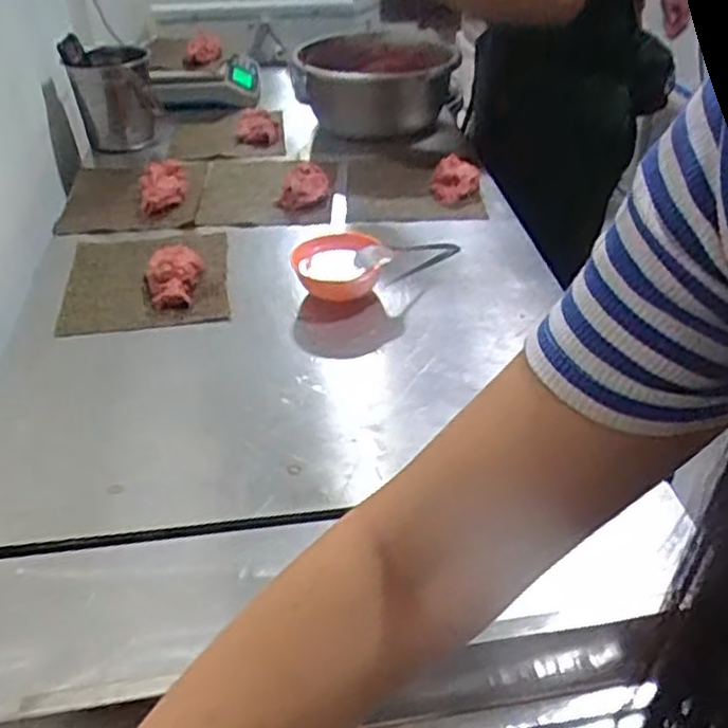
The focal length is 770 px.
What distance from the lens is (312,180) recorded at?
1.016m

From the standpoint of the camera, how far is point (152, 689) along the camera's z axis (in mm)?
448

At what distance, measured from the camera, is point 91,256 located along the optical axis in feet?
3.046

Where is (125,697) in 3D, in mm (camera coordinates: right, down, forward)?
(-137, 192, 442)

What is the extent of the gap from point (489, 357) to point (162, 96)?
76.4cm

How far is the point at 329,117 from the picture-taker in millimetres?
1146

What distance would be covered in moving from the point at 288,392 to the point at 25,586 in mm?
278

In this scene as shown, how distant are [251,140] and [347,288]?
0.447 metres

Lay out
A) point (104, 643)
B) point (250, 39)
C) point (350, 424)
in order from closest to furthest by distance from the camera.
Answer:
point (104, 643)
point (350, 424)
point (250, 39)

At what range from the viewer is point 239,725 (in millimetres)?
296

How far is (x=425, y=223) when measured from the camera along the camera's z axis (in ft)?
3.199

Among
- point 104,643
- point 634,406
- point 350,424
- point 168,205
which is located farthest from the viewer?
point 168,205

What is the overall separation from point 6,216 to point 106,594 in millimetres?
784

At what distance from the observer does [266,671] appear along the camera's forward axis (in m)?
0.299

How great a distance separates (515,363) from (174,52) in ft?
3.854

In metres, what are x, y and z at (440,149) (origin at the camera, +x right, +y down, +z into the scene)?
(0.124, -0.345, 1.236)

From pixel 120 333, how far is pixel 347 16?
3.411 ft

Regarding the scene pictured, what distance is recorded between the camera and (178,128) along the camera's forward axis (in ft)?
4.029

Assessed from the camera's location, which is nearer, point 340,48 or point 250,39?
point 340,48

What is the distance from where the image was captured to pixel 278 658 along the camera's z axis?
29.9 cm

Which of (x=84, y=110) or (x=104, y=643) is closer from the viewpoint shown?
(x=104, y=643)

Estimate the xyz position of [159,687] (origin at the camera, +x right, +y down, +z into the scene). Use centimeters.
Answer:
(-12.0, 18.9, 44.9)

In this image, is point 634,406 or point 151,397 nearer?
point 634,406
